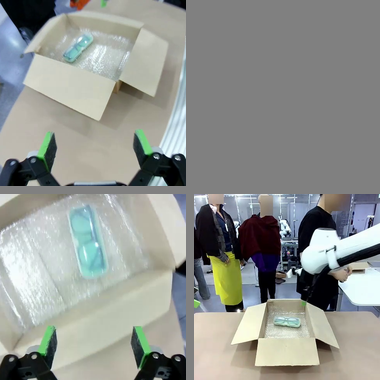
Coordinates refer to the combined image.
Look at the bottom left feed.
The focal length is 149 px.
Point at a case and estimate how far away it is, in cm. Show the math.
Pixel: (87, 241)
Edge pixels: (74, 245), (103, 238)
Span in the image = √((103 - 74)² + (245 - 238)²) = 30 px
True span ≈ 6.1 cm
Distance = focal length × true span / span in the image = 149 × 6.1 / 30 = 30.3 cm
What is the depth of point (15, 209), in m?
0.228
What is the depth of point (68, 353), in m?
0.296
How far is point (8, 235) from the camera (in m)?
0.277
